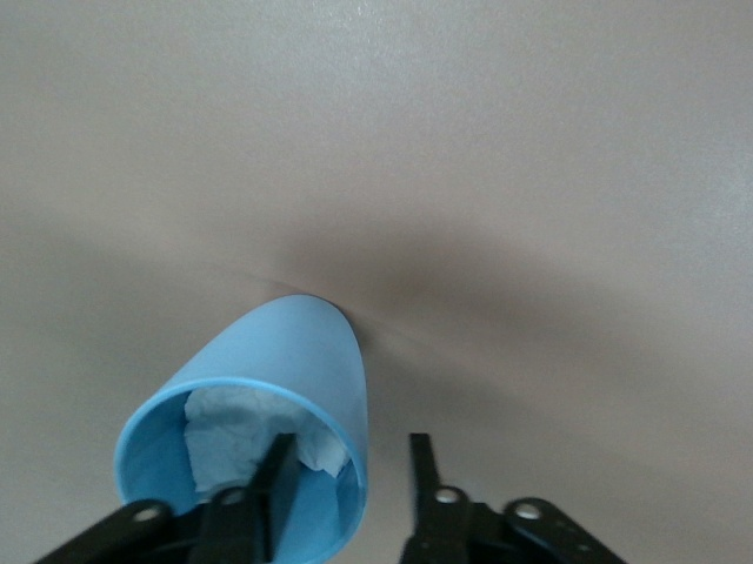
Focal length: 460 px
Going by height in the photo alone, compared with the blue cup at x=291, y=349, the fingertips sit lower.
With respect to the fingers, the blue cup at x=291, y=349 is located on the left.
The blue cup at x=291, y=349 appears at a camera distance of 15.7 centimetres.
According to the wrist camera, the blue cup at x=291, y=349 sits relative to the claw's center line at 4.1 centimetres up.
